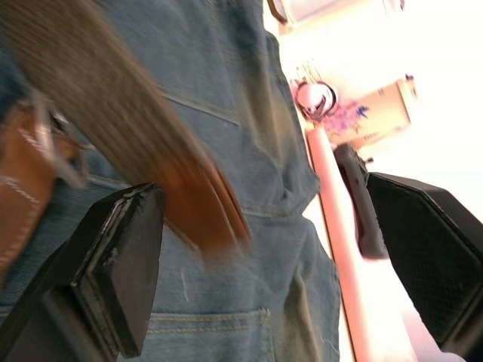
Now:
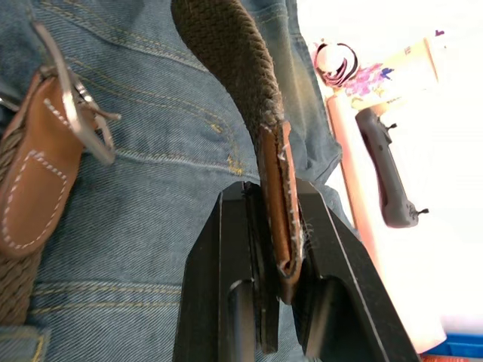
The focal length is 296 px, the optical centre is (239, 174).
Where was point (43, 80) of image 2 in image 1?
[20, 111]
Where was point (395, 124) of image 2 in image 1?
[372, 159]
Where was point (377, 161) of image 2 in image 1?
[354, 194]
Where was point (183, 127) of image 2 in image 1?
hidden
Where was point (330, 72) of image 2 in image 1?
[309, 108]
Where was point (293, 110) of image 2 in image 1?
[271, 143]
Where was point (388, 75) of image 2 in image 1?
[364, 113]
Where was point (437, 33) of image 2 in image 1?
[407, 77]
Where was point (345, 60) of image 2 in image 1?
[323, 97]
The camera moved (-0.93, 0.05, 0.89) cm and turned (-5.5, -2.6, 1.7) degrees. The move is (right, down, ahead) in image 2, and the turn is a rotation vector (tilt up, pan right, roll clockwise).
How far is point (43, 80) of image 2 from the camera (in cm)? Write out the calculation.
Same point in image 1: (20, 111)
Lens distortion: small
With the camera's turn undone = (20, 111) rotated by (5.5, 2.6, -1.7) degrees = (33, 90)
Disparity in x = 33 - 43 = -10 px
Pixels from centre = 33 - 239 = -206 px
Depth = (focal length * move right - pixels from centre * move ahead) / disparity = (296 * (-0.93) - (-206) * 0.89) / (-10) = (-275.28 - (-183.34)) / (-10) = -91.94 / (-10) = 9.2 cm
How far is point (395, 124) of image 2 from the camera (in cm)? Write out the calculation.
Same point in image 1: (372, 159)
Lens distortion: small
With the camera's turn undone = (372, 159) rotated by (5.5, 2.6, -1.7) degrees = (389, 125)
Disparity in x = 389 - 395 = -6 px, too small to triangulate
Depth ~ 54.4 cm
